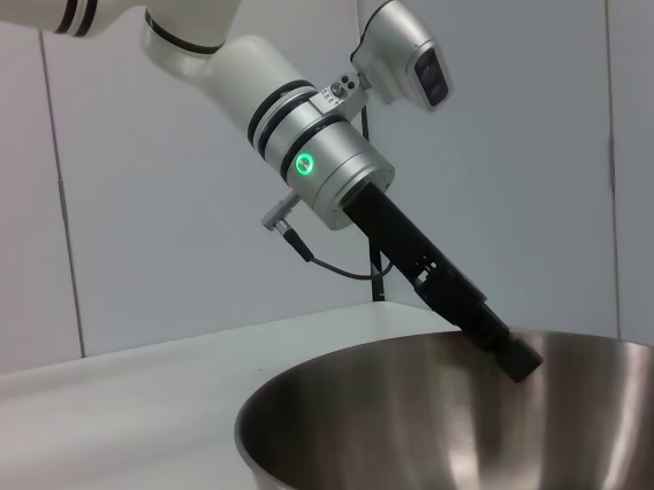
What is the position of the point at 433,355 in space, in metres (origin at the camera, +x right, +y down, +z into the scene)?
(0.063, 0.065, 0.408)

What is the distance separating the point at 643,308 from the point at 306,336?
38.0 centimetres

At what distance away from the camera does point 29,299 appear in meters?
0.796

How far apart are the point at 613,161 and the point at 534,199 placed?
10.6cm

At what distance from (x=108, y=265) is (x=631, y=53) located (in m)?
0.600

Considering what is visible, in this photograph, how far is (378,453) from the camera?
38.5cm

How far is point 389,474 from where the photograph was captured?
38.1 centimetres

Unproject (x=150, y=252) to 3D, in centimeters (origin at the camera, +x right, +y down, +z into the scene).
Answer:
(-21.6, 0.9, 85.6)

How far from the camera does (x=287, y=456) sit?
349 millimetres

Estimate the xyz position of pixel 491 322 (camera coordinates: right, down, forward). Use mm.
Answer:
(93, 44, 395)

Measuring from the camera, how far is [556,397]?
38.0 cm

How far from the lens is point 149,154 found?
2.760 feet

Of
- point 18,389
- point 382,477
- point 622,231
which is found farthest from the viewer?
point 18,389

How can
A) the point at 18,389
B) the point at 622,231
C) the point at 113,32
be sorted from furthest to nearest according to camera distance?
the point at 113,32 → the point at 18,389 → the point at 622,231

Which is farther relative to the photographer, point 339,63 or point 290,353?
point 339,63

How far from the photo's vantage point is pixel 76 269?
2.682ft

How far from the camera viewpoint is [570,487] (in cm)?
36.0

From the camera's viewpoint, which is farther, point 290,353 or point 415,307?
point 415,307

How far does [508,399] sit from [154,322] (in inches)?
22.50

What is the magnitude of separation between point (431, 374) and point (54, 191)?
554 millimetres

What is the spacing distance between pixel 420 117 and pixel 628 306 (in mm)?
351

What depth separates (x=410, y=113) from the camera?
2.931ft

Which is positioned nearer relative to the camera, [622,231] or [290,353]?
[622,231]
